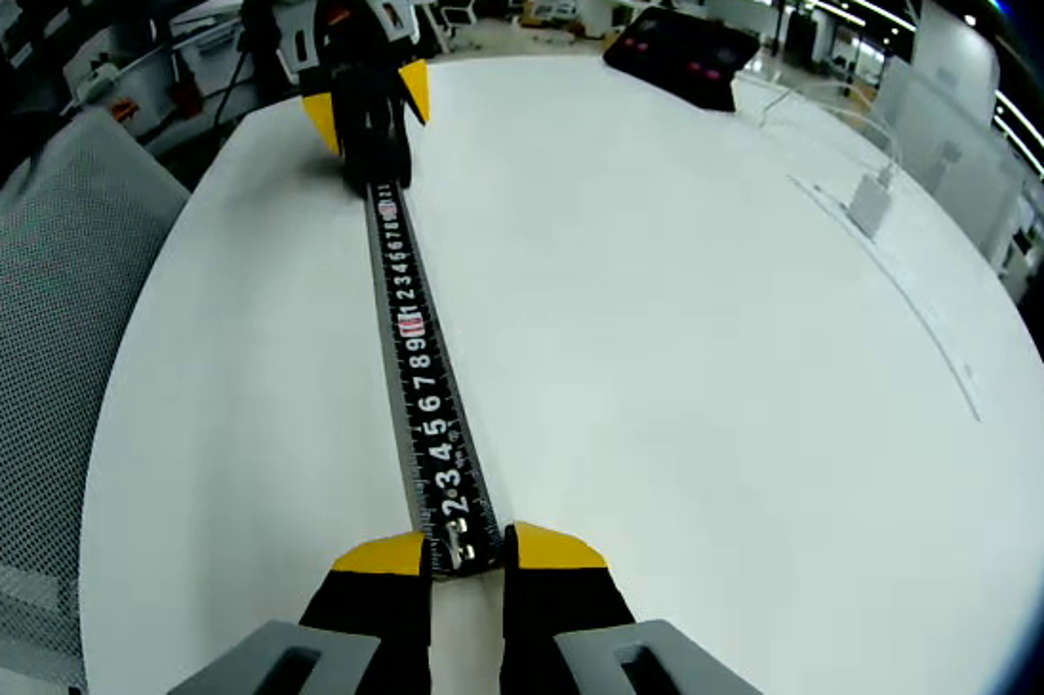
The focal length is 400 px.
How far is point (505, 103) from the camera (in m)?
0.363
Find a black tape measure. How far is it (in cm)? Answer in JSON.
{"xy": [441, 469], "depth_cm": 13.0}
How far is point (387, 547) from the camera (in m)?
0.087
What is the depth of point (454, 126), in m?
0.328
